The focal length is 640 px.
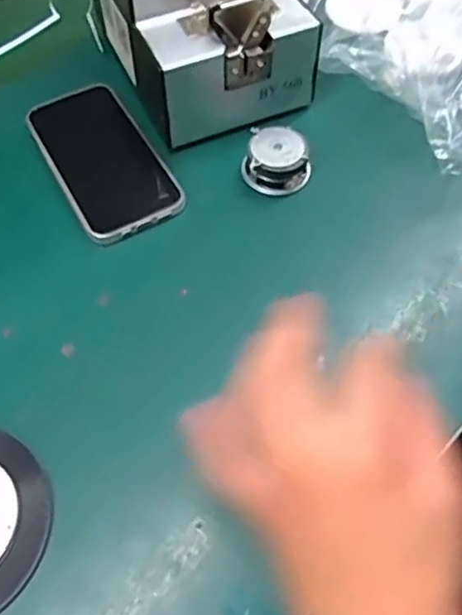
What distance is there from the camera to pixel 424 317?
0.41m

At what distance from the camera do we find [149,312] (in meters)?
0.41

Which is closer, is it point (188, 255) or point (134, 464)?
point (134, 464)

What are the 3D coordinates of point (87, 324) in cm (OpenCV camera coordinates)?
(-9.1, 1.0, 40.5)

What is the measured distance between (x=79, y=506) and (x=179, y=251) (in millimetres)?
172

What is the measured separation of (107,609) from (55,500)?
60 millimetres

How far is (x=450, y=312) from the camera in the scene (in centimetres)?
41.1

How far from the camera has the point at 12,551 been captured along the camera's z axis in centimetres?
33.7

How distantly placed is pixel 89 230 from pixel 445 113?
10.47 inches

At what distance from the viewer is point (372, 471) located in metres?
0.28

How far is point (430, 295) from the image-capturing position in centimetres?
41.9

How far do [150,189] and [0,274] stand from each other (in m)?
0.12

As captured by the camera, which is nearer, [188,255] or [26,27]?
[188,255]

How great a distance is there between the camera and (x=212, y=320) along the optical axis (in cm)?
41.3

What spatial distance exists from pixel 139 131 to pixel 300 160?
0.13 m

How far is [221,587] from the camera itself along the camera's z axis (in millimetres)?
332

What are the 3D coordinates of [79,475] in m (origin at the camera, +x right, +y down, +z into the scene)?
(-0.083, 0.091, 0.359)

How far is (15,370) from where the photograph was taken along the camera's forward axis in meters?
0.39

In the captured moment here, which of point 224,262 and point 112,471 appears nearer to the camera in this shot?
point 112,471

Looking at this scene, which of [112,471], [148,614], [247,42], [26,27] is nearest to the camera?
[148,614]

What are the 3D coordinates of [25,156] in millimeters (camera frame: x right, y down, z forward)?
(-158, -116, 476)

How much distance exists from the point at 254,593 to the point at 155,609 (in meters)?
0.05

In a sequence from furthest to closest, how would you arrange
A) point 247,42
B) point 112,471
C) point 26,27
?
point 26,27, point 247,42, point 112,471
